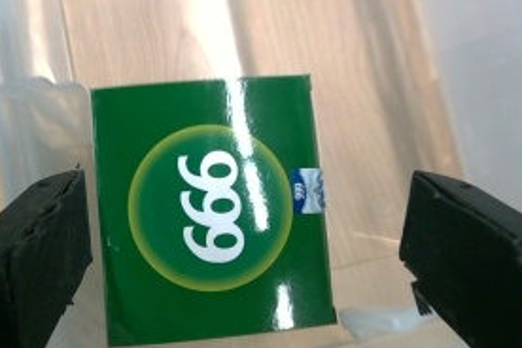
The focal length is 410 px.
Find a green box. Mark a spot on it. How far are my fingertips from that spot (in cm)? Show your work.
Where the fingertips would meet: at (241, 190), depth ≈ 11.2 cm
Green box: at (214, 237), depth ≈ 13.0 cm
Ahead = object depth − fingertip depth = 13.0 − 11.2 = 1.8 cm
Right of the fingertips ≈ -0.7 cm
Down from the fingertips ≈ 1.6 cm
Total distance = √(ahead² + right² + down²) = √(1.8² + (-0.7)² + 1.6²) = 2.5 cm
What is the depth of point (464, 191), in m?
0.083
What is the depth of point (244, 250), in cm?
13.0
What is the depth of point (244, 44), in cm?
22.9
